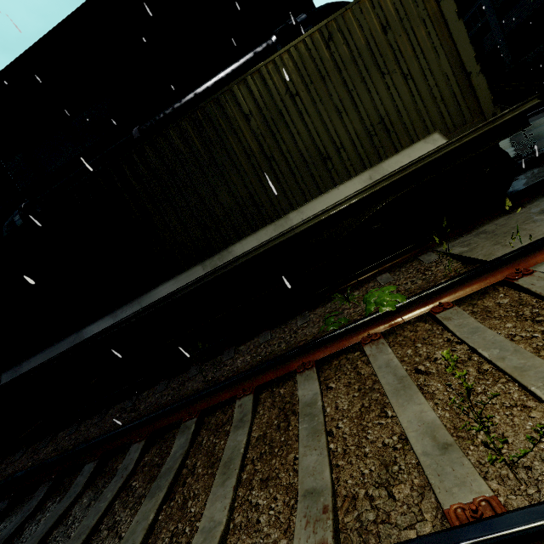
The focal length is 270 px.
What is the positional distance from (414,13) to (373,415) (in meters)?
5.75

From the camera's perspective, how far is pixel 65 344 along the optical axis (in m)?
5.73

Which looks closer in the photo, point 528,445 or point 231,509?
point 528,445

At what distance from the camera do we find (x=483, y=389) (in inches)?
71.9

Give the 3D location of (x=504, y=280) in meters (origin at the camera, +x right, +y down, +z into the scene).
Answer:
(2.29, 0.08, 2.68)

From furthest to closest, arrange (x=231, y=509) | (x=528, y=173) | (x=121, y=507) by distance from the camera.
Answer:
(x=528, y=173) → (x=121, y=507) → (x=231, y=509)

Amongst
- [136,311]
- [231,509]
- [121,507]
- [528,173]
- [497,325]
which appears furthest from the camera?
[528,173]

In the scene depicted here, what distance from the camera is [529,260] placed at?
2.69 m

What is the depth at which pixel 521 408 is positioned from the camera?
5.23 ft

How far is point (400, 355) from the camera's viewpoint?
258cm

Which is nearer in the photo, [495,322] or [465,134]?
[495,322]

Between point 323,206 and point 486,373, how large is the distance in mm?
3383

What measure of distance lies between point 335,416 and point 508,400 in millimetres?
1176

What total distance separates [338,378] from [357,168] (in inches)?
141

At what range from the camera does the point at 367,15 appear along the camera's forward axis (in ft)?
14.1

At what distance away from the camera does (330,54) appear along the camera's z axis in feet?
14.6

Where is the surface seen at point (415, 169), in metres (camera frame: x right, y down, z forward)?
(2.32, -1.66, 4.41)

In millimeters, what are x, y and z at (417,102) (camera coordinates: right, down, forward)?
(2374, -2762, 4430)

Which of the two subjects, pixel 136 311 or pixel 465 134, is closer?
pixel 465 134

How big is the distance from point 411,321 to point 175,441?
9.63ft

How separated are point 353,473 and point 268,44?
941 centimetres

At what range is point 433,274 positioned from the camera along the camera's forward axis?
4.06 meters

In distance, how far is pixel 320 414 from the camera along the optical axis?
231cm
